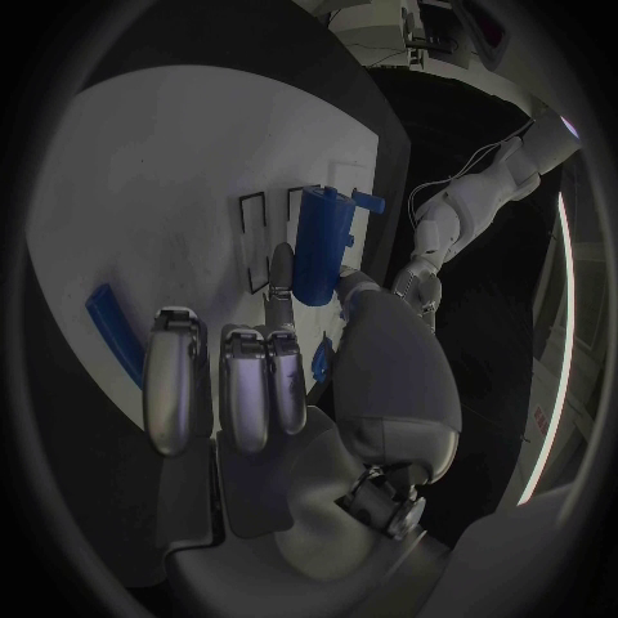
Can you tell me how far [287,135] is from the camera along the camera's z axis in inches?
4.26

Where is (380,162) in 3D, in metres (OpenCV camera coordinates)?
(0.141, -0.216, 0.262)

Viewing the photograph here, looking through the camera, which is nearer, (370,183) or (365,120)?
(365,120)

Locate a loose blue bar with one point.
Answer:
[117,337]

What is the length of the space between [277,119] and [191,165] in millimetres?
68

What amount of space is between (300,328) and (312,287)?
12.2 cm

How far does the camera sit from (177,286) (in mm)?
88

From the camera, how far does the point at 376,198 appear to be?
18.7 cm

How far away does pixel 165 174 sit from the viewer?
0.200ft

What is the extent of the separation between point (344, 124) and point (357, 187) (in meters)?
0.07

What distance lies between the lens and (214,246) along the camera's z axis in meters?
0.10

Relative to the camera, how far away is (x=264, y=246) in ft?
0.39

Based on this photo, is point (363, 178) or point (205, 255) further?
point (363, 178)

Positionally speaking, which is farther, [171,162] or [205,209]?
[205,209]

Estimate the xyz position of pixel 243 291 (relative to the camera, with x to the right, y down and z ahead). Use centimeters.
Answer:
(-4.8, -1.1, 13.4)

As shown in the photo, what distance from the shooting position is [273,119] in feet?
0.31

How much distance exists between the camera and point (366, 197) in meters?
0.19

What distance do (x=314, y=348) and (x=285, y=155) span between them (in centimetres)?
23.6
